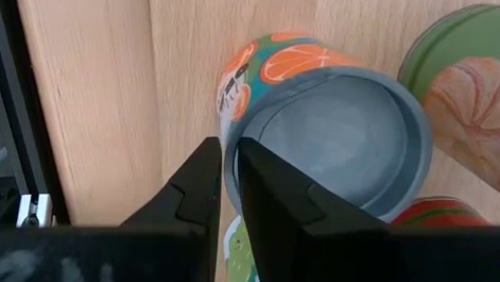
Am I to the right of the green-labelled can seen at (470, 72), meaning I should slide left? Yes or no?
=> No
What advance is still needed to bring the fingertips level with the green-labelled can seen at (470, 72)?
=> 0.9 in
